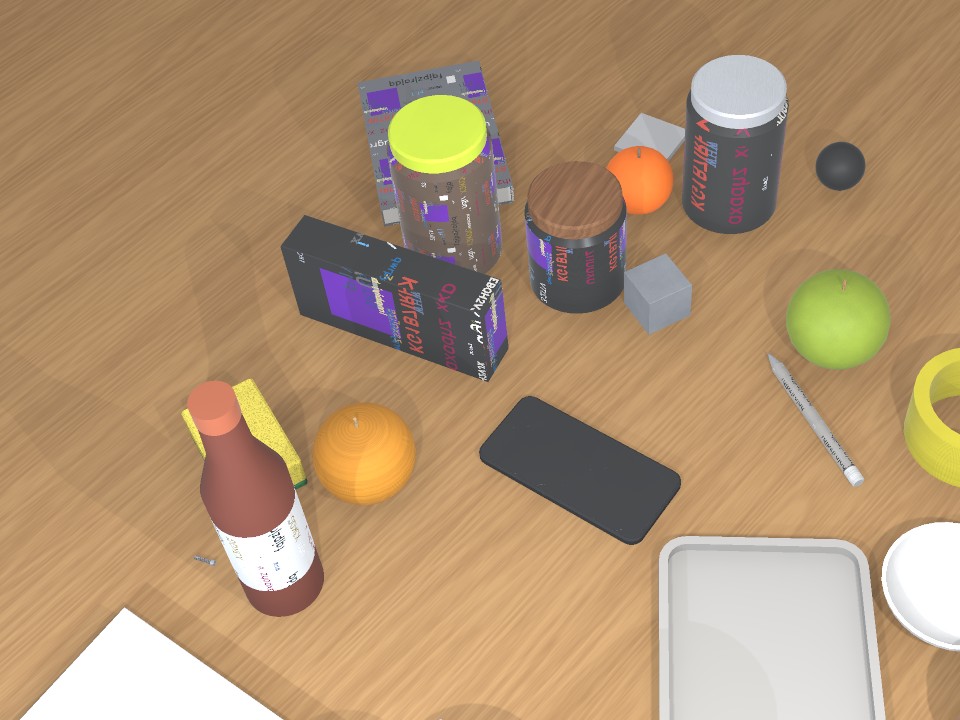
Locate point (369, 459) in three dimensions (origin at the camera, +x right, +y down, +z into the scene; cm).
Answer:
(-8.1, 7.3, 101.2)

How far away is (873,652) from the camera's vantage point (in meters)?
0.943

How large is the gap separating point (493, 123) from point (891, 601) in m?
0.578

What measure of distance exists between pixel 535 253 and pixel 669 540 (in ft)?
0.854

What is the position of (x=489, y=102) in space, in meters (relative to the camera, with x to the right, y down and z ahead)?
(0.009, -0.243, 1.300)

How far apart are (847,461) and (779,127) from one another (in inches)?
10.92

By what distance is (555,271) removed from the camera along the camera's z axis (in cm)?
111.9

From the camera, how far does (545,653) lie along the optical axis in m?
0.976

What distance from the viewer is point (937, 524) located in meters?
0.983

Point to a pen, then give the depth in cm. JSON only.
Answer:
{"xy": [816, 422], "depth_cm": 106.4}

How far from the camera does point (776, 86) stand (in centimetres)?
110.9

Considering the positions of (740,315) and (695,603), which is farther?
(740,315)

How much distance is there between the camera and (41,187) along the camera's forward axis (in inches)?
51.61

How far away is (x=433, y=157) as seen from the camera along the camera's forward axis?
3.536ft

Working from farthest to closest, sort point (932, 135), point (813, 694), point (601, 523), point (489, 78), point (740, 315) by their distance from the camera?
1. point (489, 78)
2. point (932, 135)
3. point (740, 315)
4. point (601, 523)
5. point (813, 694)

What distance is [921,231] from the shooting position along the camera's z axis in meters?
1.186

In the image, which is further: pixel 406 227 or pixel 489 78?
pixel 489 78

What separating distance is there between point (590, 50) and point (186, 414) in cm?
56.2
